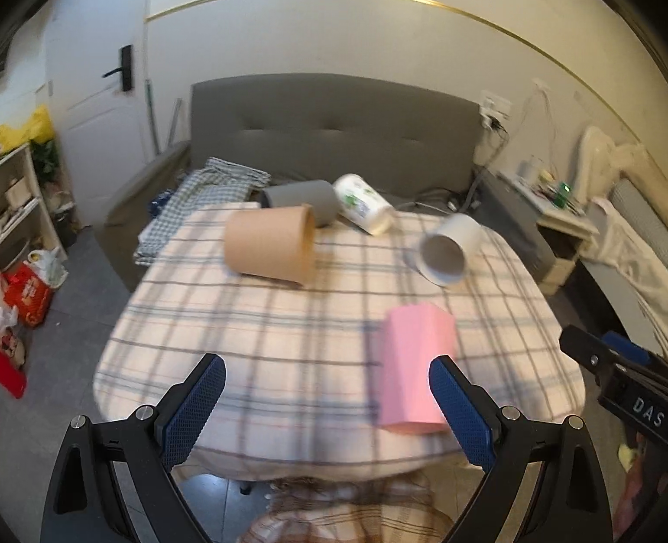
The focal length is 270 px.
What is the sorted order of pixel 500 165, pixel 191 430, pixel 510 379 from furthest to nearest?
pixel 500 165, pixel 510 379, pixel 191 430

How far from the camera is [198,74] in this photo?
78.0 centimetres

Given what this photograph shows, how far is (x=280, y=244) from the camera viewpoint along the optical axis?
0.26m

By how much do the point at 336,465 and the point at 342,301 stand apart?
171 mm

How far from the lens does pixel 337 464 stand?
0.538 ft

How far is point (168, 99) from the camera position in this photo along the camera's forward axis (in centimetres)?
82.8

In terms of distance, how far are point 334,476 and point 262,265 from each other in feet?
0.69

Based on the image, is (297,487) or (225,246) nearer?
(225,246)

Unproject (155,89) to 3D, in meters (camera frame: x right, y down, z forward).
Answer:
(-0.786, -0.836, 0.783)

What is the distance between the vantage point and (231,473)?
0.17 m

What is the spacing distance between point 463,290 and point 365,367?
0.18 metres

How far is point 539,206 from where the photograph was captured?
0.79 meters

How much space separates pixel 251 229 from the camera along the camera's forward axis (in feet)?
0.86

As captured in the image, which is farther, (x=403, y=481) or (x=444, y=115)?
(x=444, y=115)

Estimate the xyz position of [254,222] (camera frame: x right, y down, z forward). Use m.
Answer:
(-0.083, -0.052, 0.266)

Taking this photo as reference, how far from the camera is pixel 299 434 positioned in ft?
0.59

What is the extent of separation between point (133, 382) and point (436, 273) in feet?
1.23

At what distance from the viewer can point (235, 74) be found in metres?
0.81

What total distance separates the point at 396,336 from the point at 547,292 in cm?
139.6

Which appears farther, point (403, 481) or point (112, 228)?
point (112, 228)

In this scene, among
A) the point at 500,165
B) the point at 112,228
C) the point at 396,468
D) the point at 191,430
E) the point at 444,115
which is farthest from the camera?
the point at 500,165

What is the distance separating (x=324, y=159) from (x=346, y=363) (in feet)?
2.83

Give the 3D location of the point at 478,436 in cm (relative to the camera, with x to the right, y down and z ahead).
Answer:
(4.5, 5.0, 6.2)
